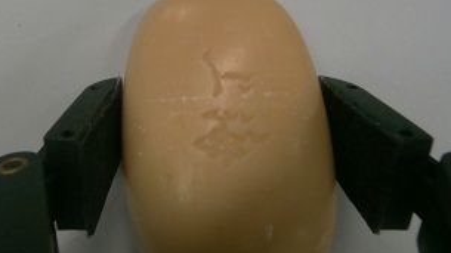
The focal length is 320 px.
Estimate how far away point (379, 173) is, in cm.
6.9
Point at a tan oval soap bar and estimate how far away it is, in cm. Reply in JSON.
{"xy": [229, 172], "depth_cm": 6.8}
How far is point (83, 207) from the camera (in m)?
0.067
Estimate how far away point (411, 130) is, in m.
0.066
